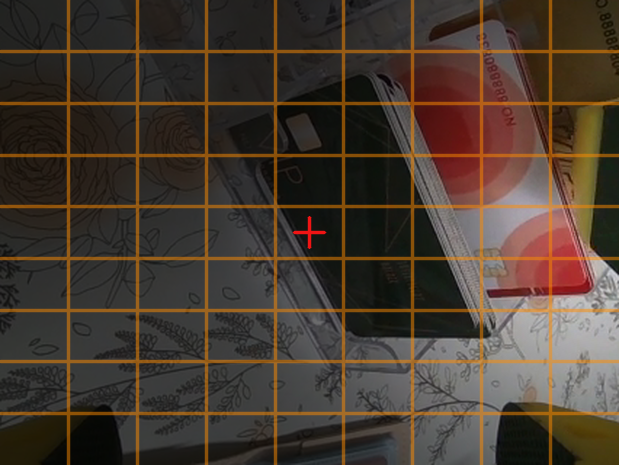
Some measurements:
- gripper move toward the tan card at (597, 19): right: 7.6 centimeters, then up: 5.6 centimeters, then forward: 8.6 centimeters
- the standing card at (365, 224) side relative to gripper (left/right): right
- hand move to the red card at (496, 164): right: 5.6 centimeters, then up: 1.5 centimeters, then forward: 8.7 centimeters
